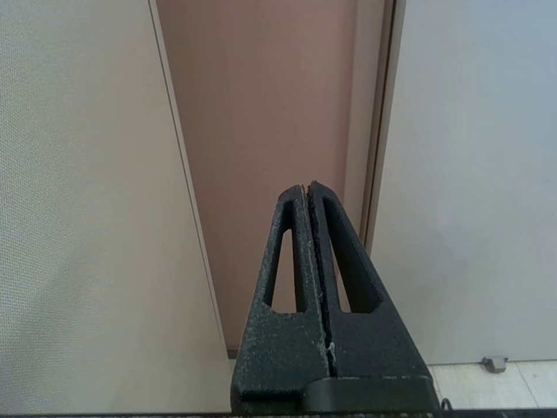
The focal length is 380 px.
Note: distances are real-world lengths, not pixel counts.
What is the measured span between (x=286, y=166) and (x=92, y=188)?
1.571 ft

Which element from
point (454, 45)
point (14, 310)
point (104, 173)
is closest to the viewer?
point (14, 310)

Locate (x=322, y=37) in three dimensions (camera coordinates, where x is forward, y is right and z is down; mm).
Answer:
(652, 75, -296)

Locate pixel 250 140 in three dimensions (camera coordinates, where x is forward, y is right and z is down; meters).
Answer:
(0.741, -0.056, -0.134)

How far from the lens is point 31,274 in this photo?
24.6 centimetres

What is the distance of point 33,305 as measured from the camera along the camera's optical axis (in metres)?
0.25

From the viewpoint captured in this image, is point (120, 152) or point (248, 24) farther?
point (248, 24)

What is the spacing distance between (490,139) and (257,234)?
0.51 metres

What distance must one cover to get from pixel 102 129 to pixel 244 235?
519 mm

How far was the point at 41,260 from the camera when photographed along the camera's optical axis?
0.846 ft

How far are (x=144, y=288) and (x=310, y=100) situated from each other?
455 millimetres

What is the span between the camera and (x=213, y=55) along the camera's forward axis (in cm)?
66.3

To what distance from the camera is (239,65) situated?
0.67m

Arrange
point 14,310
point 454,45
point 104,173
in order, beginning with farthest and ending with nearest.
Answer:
point 454,45, point 104,173, point 14,310

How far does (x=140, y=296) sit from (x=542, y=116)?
746 mm

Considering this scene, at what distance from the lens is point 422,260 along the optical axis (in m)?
0.85

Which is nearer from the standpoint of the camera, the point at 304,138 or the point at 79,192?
the point at 79,192

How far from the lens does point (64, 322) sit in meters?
0.28

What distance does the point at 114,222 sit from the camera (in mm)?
368

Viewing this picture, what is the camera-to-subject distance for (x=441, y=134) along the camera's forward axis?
0.71m

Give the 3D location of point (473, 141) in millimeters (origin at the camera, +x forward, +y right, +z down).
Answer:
(719, 370, -127)

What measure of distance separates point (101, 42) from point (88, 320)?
260 mm

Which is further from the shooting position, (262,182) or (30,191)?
(262,182)
